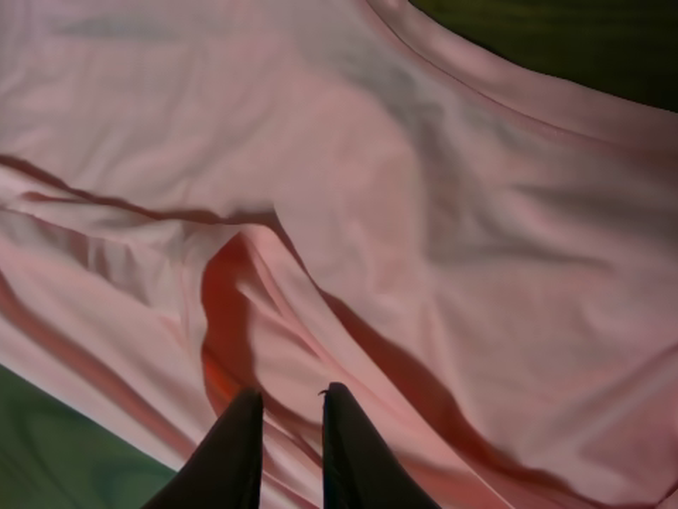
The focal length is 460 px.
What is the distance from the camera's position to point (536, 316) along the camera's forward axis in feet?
0.62

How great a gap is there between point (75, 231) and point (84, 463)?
0.517 feet

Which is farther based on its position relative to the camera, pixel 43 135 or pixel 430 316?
pixel 43 135

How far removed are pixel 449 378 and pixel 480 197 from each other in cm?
7.7

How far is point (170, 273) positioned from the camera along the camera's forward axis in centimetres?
23.1

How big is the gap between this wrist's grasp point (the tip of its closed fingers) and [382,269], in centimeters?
12.2

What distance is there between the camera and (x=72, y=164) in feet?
0.94

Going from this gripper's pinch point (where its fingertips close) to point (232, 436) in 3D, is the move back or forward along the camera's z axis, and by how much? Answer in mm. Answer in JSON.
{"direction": "back", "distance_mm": 26}

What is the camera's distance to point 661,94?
6.76 inches

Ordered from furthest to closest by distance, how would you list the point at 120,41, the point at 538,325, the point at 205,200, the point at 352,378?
1. the point at 120,41
2. the point at 205,200
3. the point at 352,378
4. the point at 538,325

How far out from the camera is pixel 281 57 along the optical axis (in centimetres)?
22.5

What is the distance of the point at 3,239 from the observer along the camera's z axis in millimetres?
304

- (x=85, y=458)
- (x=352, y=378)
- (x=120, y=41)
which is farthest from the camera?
(x=85, y=458)

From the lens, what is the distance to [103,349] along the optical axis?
0.921 ft

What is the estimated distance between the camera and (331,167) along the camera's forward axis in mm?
218

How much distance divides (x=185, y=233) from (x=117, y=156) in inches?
3.33

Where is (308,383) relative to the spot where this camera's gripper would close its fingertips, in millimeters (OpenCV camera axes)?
(-5, 29, 131)

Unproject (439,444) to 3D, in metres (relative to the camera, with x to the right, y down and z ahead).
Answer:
(0.042, 0.079, 0.196)

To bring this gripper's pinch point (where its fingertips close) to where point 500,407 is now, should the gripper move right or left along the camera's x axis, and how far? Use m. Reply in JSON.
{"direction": "right", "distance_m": 0.075}

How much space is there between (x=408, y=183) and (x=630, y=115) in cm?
8.2

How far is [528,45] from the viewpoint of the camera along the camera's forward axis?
7.34 inches

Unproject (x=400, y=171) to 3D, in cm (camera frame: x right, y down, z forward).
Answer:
(2.7, -3.6, 20.6)

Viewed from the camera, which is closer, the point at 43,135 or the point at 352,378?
the point at 352,378

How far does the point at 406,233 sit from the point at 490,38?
86 mm

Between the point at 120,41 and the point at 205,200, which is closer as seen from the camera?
the point at 205,200

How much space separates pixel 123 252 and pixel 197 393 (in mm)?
92

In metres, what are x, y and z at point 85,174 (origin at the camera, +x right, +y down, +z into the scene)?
(-0.164, -0.052, 0.281)
